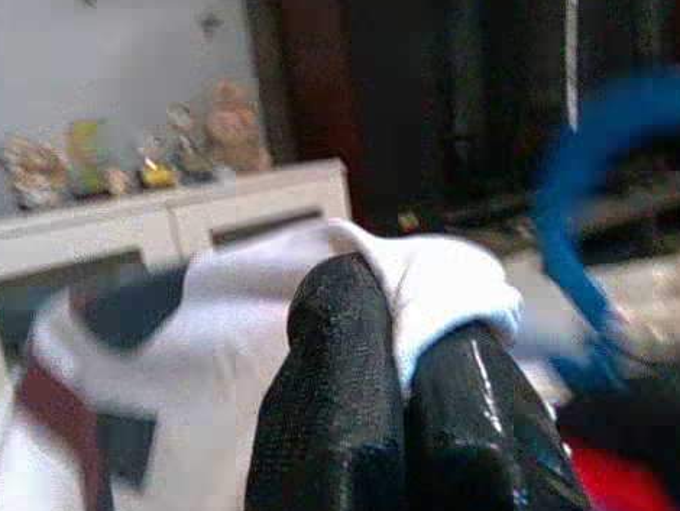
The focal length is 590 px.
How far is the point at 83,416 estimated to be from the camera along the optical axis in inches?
7.00

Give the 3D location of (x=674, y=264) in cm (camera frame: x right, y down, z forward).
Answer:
(35.6, 0.9, 62.2)

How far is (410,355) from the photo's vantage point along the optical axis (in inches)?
2.78

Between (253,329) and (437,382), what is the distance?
2.74 inches

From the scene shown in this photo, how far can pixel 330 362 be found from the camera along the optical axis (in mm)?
65

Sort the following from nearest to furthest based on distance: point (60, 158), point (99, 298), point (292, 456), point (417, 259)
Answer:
point (292, 456) < point (417, 259) < point (99, 298) < point (60, 158)

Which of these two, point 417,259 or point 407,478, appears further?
point 417,259

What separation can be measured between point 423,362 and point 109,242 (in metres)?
1.006

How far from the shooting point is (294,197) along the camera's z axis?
1173 millimetres

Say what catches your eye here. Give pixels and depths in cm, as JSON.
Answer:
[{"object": "white garment", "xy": [240, 326], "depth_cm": 13.2}]

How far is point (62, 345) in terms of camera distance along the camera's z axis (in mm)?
195

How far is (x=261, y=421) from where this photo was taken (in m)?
0.067

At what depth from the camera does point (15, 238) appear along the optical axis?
0.918 metres

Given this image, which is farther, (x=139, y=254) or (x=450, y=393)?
(x=139, y=254)

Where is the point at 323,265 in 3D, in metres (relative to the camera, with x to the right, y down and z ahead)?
(-0.002, 0.001, 0.082)

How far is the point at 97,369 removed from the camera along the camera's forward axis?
0.179 m

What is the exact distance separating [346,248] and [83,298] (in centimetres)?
12.5

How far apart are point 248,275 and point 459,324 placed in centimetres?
6.3
